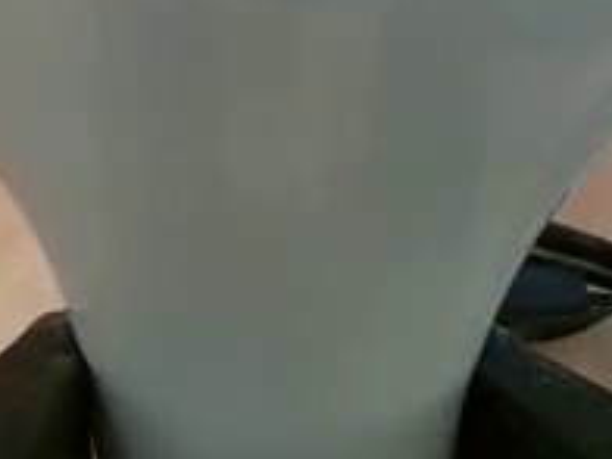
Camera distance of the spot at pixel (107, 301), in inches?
The range from the camera to the spot at pixel (107, 301) is 3.3 in.
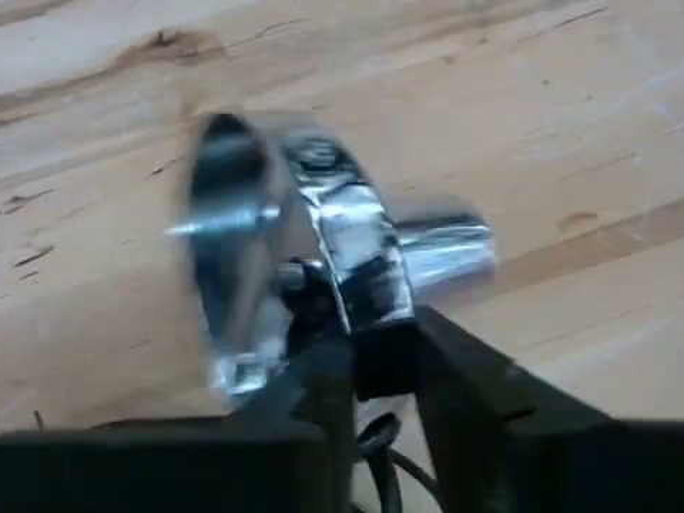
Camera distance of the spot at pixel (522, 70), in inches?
The range from the camera to the spot at pixel (522, 70) is 7.6 in.
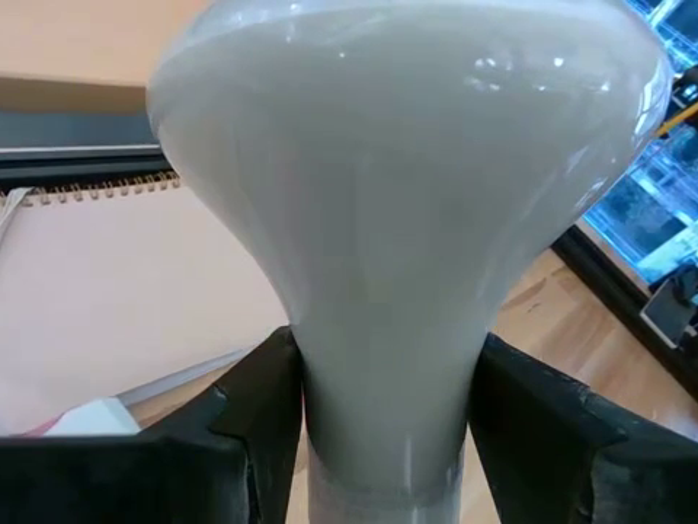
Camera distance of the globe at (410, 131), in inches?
The range from the camera to the globe at (410, 131) is 2.5 in.
